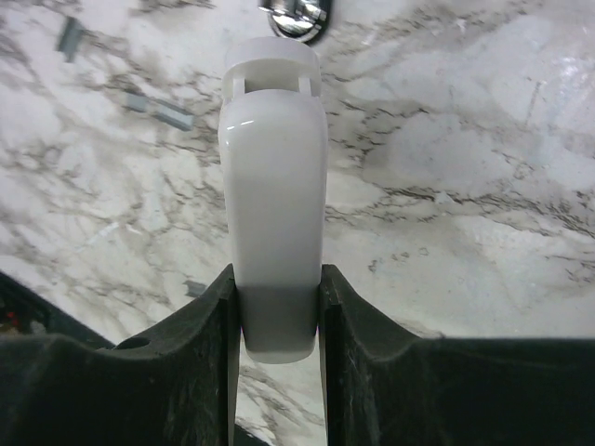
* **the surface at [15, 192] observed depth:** 40.8cm
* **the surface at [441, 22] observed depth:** 18.5cm
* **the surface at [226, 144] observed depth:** 8.9cm
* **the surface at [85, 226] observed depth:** 37.5cm
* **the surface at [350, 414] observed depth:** 7.5cm
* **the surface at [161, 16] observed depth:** 25.1cm
